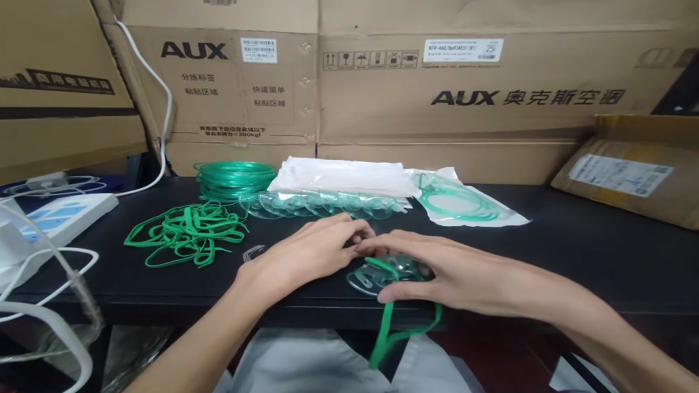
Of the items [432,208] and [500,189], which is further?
[500,189]

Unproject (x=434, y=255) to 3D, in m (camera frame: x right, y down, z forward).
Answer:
(0.070, 0.065, 0.203)

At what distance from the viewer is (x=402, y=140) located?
51.9cm

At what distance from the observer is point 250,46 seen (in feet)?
1.238

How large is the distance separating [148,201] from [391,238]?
0.523 meters

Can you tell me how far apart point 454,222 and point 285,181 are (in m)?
0.300

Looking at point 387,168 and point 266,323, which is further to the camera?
point 387,168

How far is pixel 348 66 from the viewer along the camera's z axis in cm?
42.3

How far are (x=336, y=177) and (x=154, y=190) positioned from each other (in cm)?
42.3

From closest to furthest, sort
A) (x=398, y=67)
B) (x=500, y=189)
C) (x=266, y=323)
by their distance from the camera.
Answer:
1. (x=266, y=323)
2. (x=398, y=67)
3. (x=500, y=189)

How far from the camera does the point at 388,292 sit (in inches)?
8.80

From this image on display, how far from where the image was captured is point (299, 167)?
1.528 feet

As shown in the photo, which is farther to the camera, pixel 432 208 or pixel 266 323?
pixel 432 208

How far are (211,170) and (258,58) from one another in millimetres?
301

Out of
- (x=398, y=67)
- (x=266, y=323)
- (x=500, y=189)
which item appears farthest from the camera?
(x=500, y=189)

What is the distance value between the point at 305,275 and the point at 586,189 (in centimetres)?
67.5

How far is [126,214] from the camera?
371 millimetres

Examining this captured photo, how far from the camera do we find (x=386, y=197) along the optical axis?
37.6 centimetres

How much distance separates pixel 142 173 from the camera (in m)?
0.476

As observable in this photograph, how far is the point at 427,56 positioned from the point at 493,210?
0.404 metres

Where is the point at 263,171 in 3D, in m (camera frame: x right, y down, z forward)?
(-0.186, -0.071, 0.460)

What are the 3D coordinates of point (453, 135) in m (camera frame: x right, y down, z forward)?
(0.229, -0.185, 0.520)

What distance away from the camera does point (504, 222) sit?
0.411m
